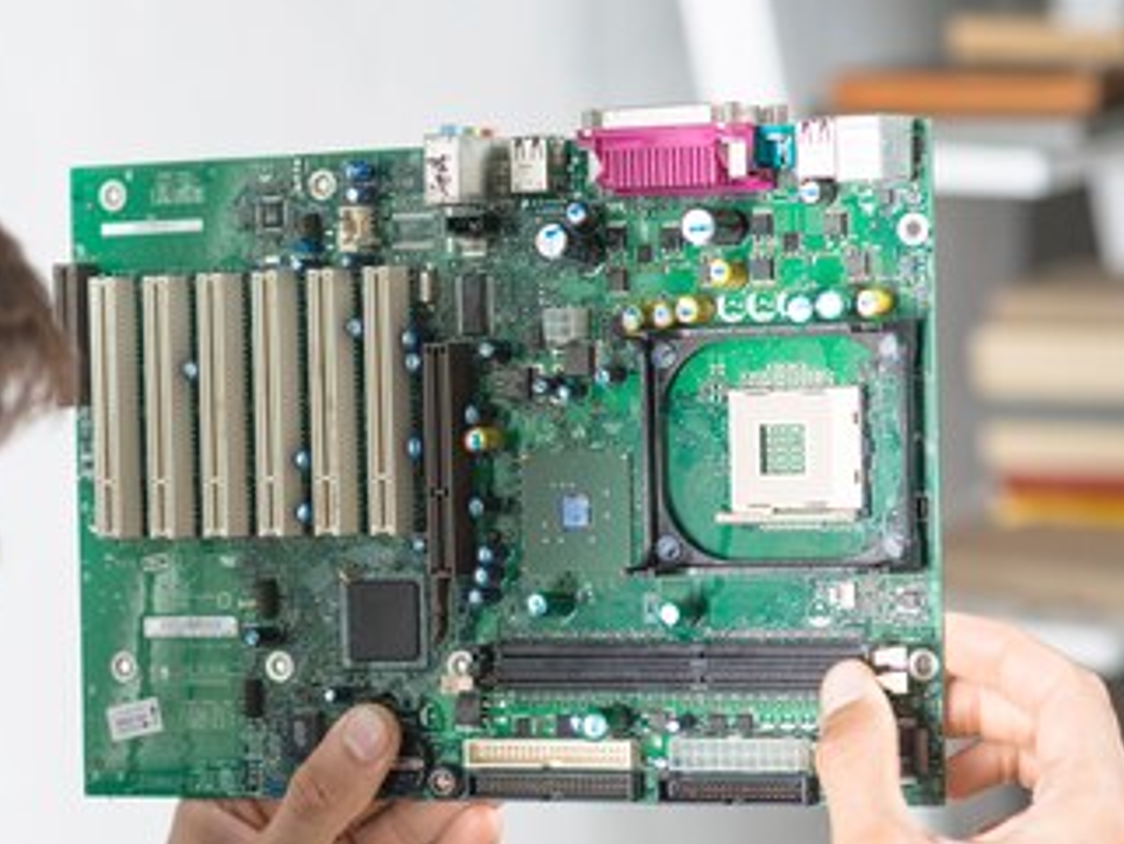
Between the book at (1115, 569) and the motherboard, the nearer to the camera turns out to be the motherboard.
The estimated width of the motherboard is 1.0 ft.
